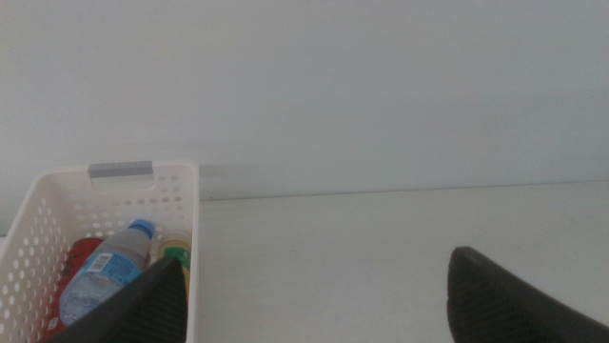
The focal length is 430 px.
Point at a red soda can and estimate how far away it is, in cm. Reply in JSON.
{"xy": [86, 246], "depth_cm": 55.7}
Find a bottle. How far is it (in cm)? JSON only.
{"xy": [117, 262], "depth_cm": 45.1}
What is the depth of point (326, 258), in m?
0.604
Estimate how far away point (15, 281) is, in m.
0.422
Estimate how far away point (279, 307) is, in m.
0.540
